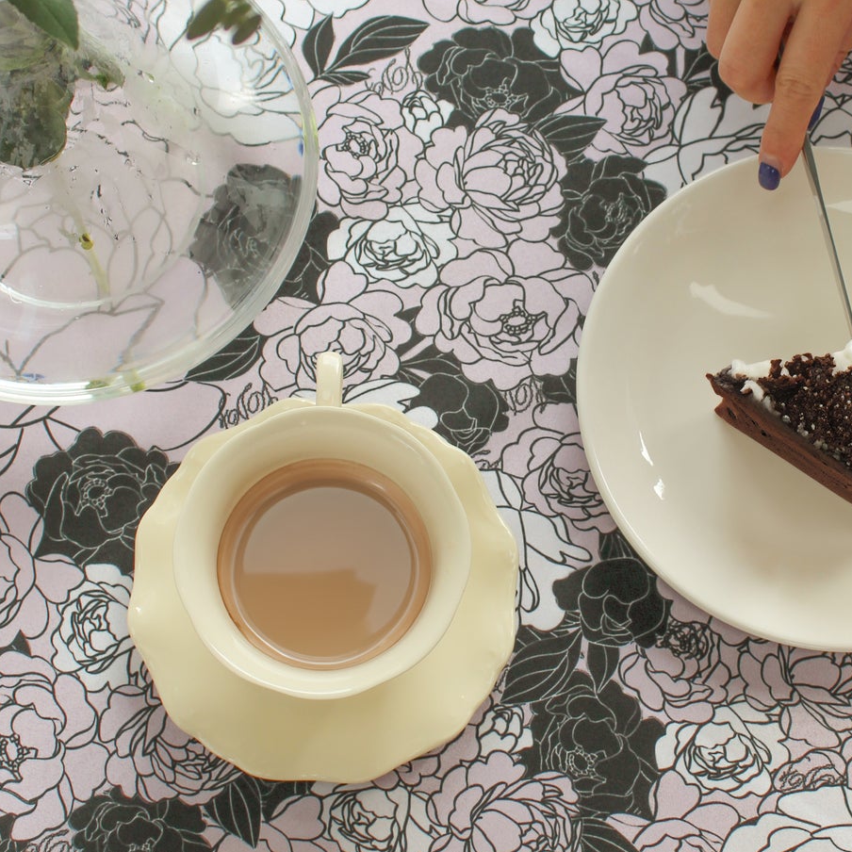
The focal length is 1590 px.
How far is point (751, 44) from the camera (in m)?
0.624
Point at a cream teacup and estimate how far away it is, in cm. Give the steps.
Pixel: (328, 447)
Endpoints: (279, 688), (340, 361)
Size in pixels = sqrt((340 - 279)^2 + (688 - 361)^2) = 333 px
True size: about 11.7 cm
Depth = focal length * true size / size in pixels = 1590 * 11.7 / 333 = 55.9 cm
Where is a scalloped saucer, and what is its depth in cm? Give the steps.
Pixel: (354, 717)
Endpoints: (146, 663), (514, 639)
Size in pixels = sqrt((514 - 146)^2 + (663 - 639)^2) = 369 px
True size: about 13.3 cm
Depth = focal length * true size / size in pixels = 1590 * 13.3 / 369 = 57.3 cm
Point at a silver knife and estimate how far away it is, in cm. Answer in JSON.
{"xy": [828, 231], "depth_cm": 64.1}
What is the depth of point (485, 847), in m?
0.596
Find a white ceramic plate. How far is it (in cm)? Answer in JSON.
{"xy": [795, 306], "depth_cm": 64.5}
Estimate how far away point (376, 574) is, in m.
0.608
